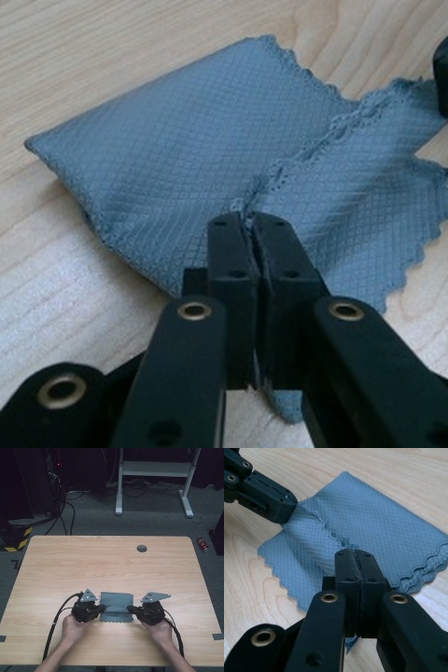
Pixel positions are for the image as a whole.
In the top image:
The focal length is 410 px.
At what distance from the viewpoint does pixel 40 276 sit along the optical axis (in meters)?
0.12

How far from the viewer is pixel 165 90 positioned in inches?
5.78

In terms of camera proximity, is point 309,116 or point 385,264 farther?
point 309,116

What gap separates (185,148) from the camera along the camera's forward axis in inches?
5.49

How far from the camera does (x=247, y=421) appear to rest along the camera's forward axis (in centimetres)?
10.8

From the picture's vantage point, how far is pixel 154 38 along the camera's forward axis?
0.19 m

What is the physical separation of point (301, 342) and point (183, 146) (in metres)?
0.09

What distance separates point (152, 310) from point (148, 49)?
12.2 cm

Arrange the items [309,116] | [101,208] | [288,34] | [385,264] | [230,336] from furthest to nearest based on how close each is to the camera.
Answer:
[288,34]
[309,116]
[385,264]
[101,208]
[230,336]

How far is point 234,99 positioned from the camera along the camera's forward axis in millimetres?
166

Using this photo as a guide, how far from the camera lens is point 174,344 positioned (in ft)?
0.20

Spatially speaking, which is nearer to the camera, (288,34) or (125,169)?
(125,169)

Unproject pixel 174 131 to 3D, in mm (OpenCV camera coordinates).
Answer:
(-17, -32, 139)

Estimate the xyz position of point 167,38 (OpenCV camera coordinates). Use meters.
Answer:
(-0.027, -0.087, 0.188)

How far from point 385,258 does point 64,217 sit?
10.9 centimetres

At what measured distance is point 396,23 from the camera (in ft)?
0.75

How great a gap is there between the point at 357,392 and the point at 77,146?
9.3cm
